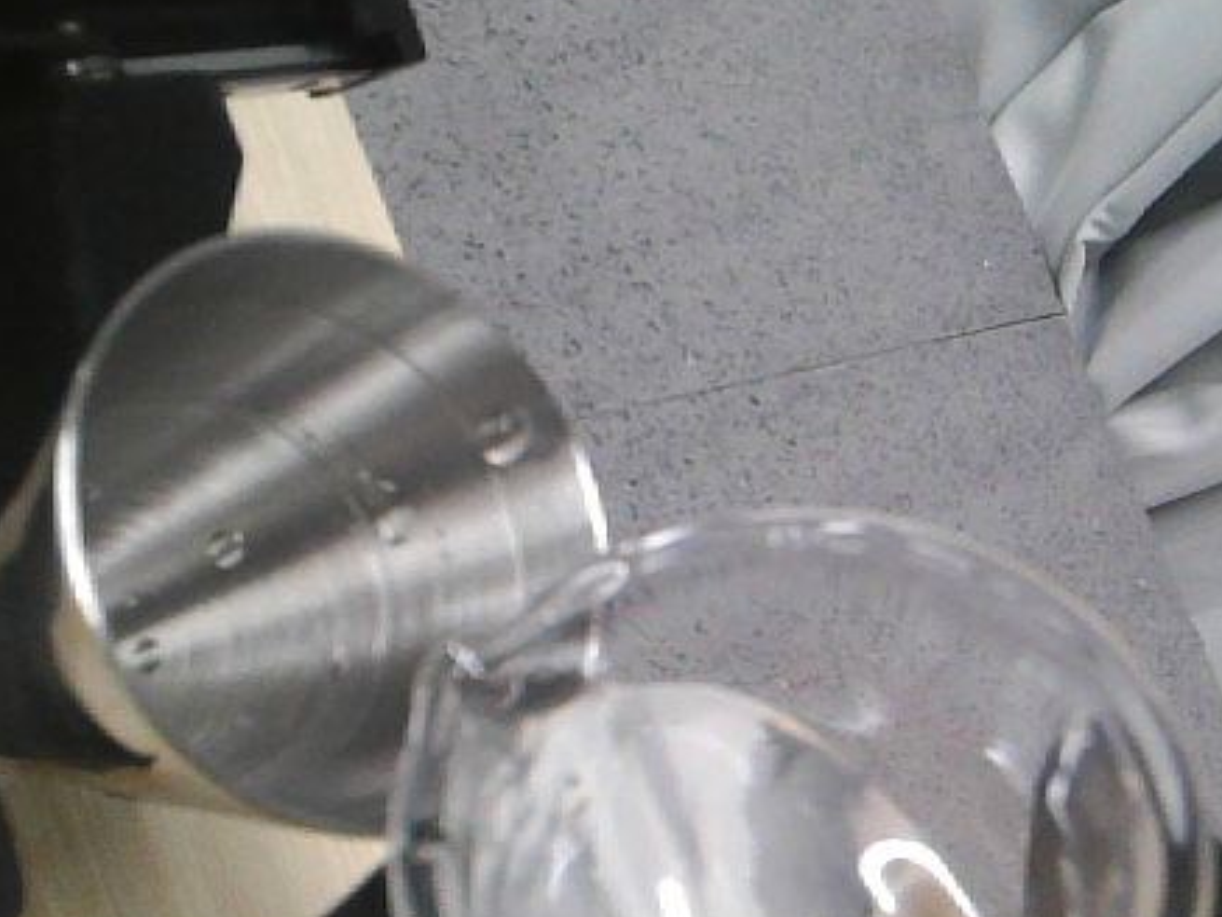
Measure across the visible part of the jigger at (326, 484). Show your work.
Physical span ≈ 4.4 cm
Endpoints: (171, 796), (429, 281)
Span in pixels = √((429 − 171)² + (796 − 281)²) = 576 px
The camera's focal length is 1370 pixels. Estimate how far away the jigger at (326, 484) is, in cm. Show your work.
Distance = focal length × physical span / span in pixels = 1370 × 4.4 / 576 = 10.5 cm
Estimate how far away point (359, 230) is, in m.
0.271
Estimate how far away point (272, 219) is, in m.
0.257
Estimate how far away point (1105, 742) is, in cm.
10.1
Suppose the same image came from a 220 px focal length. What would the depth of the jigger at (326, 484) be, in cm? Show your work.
Distance = focal length × physical span / span in pixels = 220 × 4.4 / 576 = 1.7 cm
